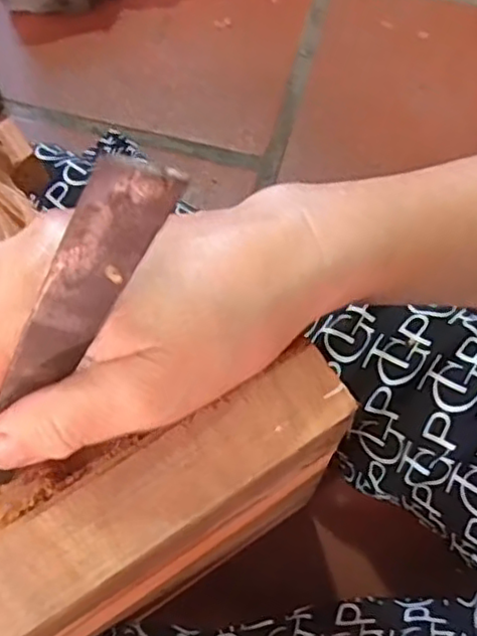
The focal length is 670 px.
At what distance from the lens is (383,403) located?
1.540 ft

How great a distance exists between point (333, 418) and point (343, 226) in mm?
64

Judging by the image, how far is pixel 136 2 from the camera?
82.3cm

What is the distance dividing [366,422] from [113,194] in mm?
358

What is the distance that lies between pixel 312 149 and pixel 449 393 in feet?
1.26

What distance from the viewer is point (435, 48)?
2.567 ft

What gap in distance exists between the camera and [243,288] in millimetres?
194

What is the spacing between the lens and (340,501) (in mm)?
617

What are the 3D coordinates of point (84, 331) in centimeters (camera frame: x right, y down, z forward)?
(-4.3, 0.5, 19.0)

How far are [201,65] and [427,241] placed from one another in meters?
0.62

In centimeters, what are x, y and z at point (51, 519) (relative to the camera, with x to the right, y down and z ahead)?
(-6.1, 6.7, 21.7)

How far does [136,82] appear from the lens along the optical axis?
31.35 inches

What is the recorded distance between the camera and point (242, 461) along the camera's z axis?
0.733 feet

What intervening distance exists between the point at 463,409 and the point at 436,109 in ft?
1.42

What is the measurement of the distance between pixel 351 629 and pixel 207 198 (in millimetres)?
477

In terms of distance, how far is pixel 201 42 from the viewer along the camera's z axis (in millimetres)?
795

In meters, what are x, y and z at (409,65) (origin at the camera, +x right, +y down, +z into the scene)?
(0.190, -0.273, 0.779)

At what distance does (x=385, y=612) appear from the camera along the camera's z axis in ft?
1.42
